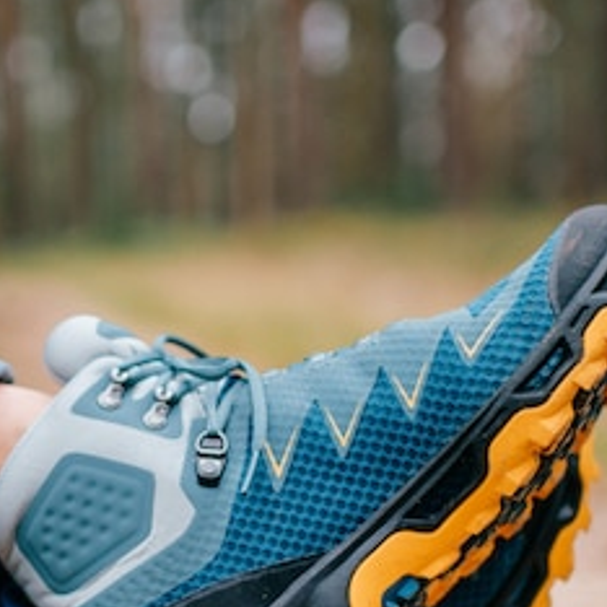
In this image, the depth of the shoe tongue is roughly 28.8 inches.
